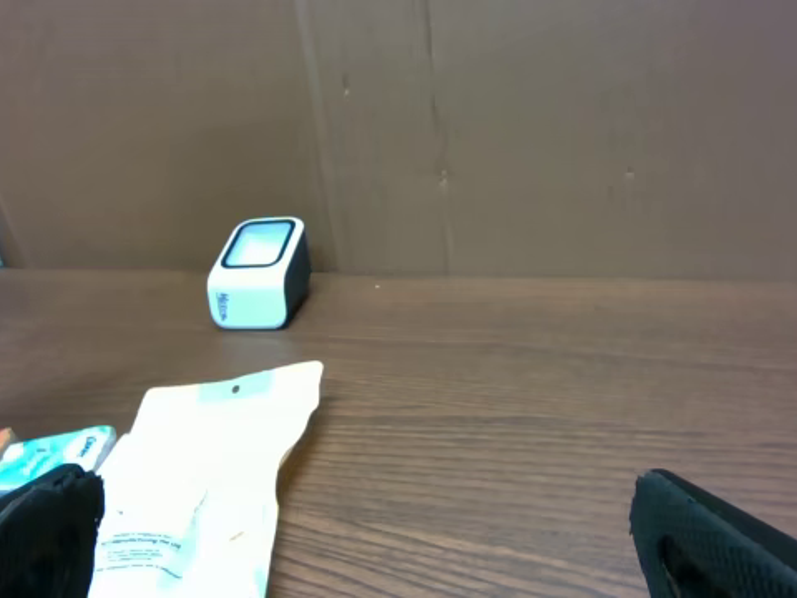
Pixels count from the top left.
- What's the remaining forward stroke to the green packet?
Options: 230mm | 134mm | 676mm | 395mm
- 230mm
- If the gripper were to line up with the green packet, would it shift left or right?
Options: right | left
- left
